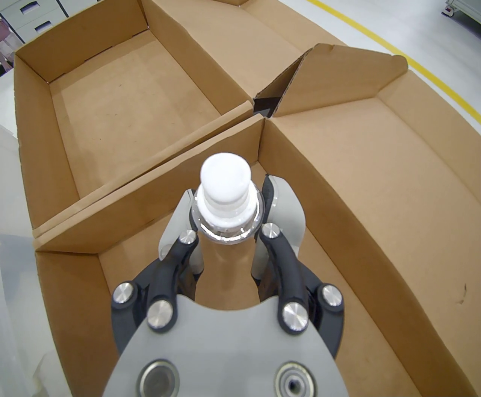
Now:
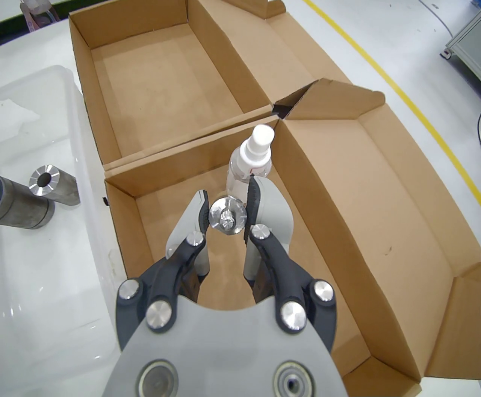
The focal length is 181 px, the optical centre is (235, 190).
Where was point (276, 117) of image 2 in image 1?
[259, 116]
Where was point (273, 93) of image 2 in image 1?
[252, 86]
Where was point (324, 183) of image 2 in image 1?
[349, 206]
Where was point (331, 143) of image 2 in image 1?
[348, 137]
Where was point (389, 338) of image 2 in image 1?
out of view
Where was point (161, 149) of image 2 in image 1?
[101, 195]
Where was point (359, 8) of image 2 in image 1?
out of view
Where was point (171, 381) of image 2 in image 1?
on the gripper
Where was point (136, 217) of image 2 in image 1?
[98, 283]
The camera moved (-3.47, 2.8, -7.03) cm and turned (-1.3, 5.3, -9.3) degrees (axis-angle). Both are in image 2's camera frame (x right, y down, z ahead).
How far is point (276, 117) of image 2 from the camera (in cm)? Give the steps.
In image 1: (259, 116)
Lens distortion: small
Without the rotation = (259, 116) rotated by (1.3, -5.3, 9.3) degrees = (254, 116)
Disparity in x = 254 - 276 = -22 px
Pixels from centre = 254 - 235 = 19 px
Depth = (focal length × move right - pixels from centre × move ahead) / disparity = (181 × (-3.47) - 19 × (-7.03)) / (-22) = (-628.07 - (-133.57)) / (-22) = -494.5 / (-22) = 22.5 cm
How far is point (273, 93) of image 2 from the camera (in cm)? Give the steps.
In image 1: (252, 86)
Lens distortion: small
Without the rotation = (252, 86) rotated by (1.3, -5.3, 9.3) degrees = (252, 84)
Disparity in x = 252 - 273 = -21 px
Pixels from centre = 252 - 235 = 17 px
Depth = (focal length × move right - pixels from centre × move ahead) / disparity = (181 × (-3.47) - 17 × (-7.03)) / (-21) = (-628.07 - (-119.51)) / (-21) = -508.56 / (-21) = 24.2 cm
